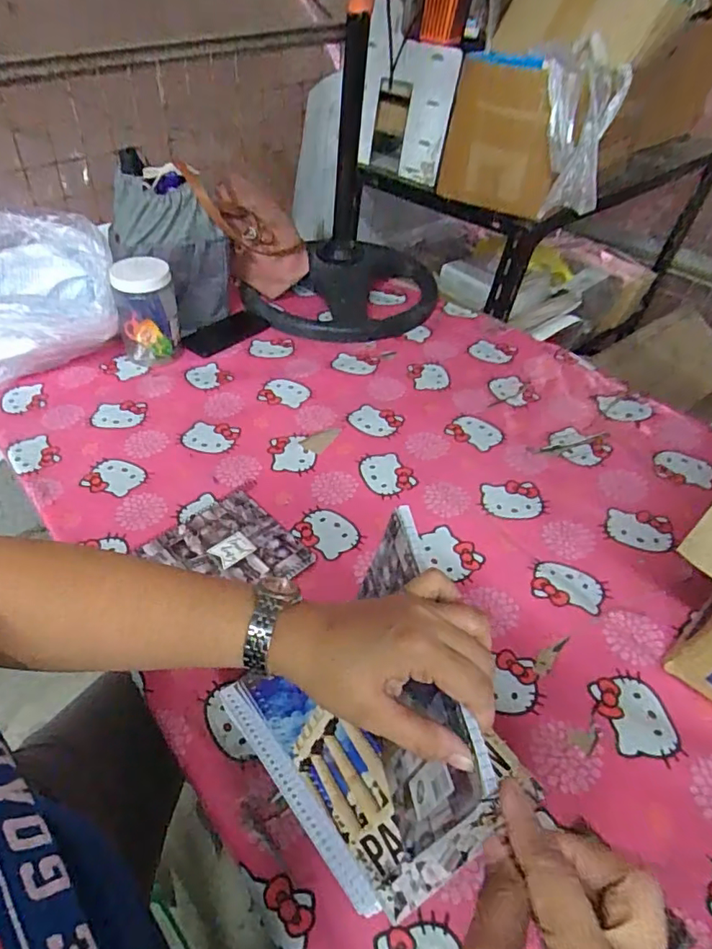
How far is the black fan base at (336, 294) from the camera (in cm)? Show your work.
Opposite edges: (241, 291), (438, 291)
Physical size: about 40.5 cm
Size in the image = 438 - 241 = 197 px
Focal length: about 540 px
Depth = focal length * physical size / size in the image = 540 * 40.5 / 197 = 111.0 cm
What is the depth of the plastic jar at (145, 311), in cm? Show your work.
Opposite edges: (135, 257), (159, 363)
Physical size: about 18.8 cm
Size in the image = sqrt((159 - 135)^2 + (363 - 257)^2) = 109 px
Depth = focal length * physical size / size in the image = 540 * 18.8 / 109 = 93.1 cm
